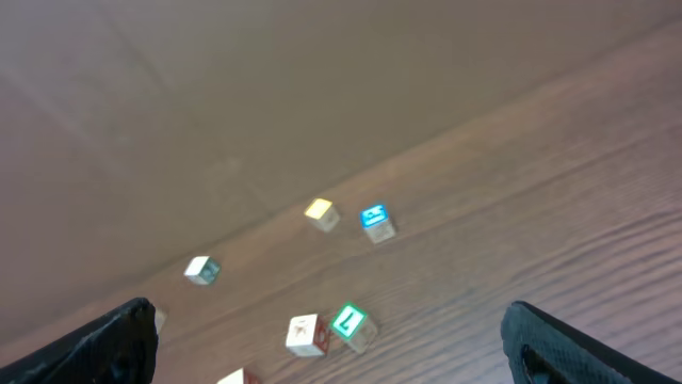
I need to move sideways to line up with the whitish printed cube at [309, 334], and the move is 29 mm to the left.
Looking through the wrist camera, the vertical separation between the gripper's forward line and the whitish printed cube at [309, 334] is 194 mm down.
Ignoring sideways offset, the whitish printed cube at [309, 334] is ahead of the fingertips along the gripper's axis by 174 mm.
